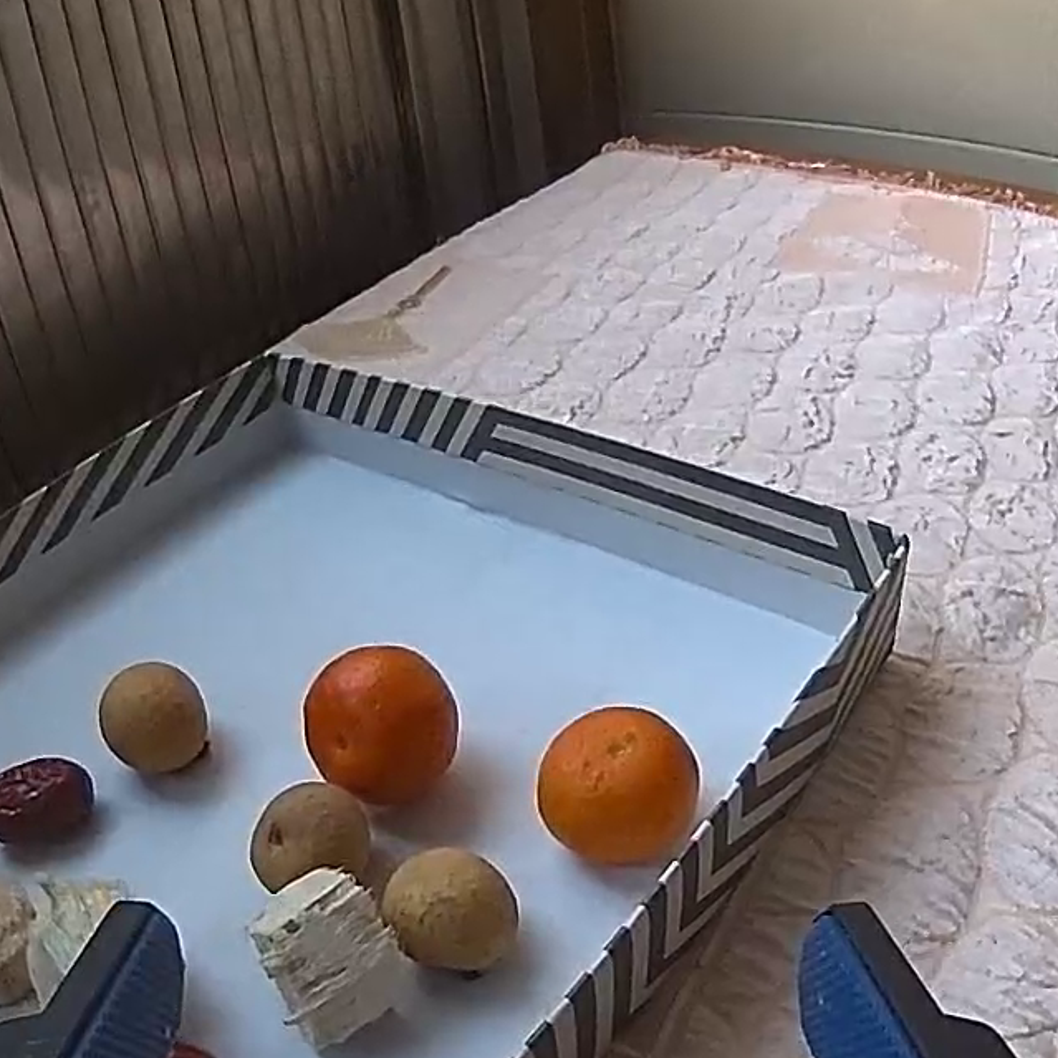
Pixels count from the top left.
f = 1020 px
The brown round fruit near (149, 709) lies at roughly 22.8 cm from the camera.
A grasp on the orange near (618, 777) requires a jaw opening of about 3.2 cm.
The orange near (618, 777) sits 19.3 cm from the camera.
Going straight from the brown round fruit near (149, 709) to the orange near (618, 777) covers 10.9 cm.
